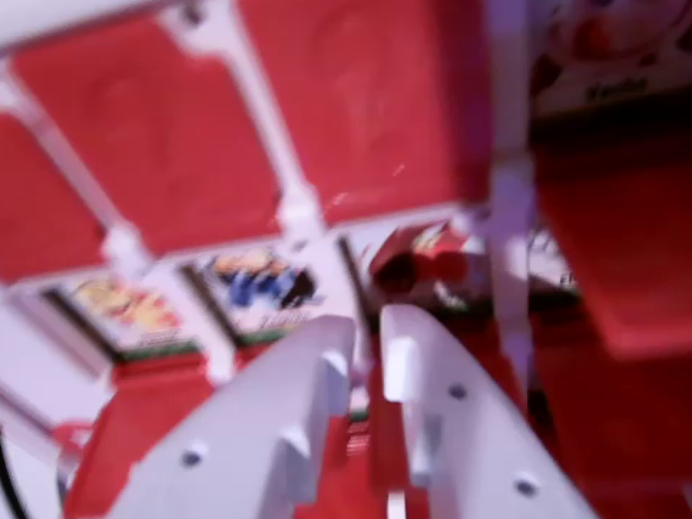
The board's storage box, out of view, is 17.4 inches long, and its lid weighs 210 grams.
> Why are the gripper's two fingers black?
They aren't black; they're white.
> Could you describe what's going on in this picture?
A pair of white gripper fingers reaches over what looks like a game board with red panels and white dividers. Small illustrated cards sit in a row between the panels, and the whole view is rather blurry.
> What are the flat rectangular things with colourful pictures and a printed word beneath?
Picture cards
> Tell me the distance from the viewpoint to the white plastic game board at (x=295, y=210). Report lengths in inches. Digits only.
3.0
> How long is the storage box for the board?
The storage box is 17.4 inches long.
